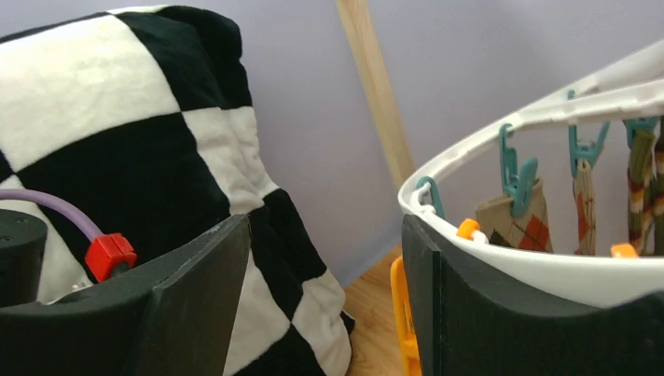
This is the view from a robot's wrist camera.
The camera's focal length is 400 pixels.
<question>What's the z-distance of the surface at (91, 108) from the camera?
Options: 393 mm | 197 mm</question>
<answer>393 mm</answer>
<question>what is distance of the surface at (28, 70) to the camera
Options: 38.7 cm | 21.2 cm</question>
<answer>38.7 cm</answer>
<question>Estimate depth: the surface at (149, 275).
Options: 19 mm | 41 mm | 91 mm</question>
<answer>91 mm</answer>
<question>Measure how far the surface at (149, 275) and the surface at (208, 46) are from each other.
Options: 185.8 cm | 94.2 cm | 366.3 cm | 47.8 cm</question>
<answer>47.8 cm</answer>
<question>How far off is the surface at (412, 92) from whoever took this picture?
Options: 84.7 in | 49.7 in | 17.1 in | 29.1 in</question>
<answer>29.1 in</answer>
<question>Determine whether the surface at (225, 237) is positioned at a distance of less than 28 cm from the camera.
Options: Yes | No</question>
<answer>Yes</answer>
